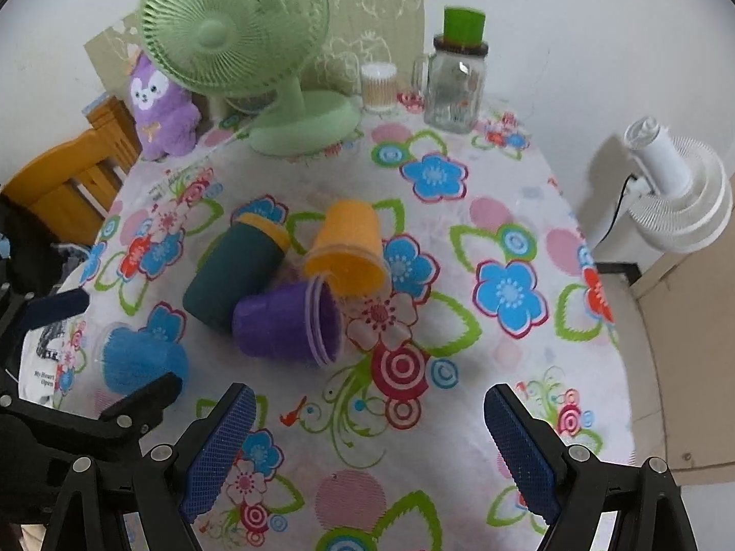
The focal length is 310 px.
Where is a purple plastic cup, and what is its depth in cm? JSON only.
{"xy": [293, 322], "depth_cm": 21.5}
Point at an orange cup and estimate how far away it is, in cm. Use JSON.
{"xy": [347, 251], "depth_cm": 23.2}
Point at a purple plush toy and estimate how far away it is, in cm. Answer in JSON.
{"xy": [166, 115], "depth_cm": 35.9}
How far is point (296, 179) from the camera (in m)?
0.371
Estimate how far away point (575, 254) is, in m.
0.303
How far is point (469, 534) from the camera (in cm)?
19.7
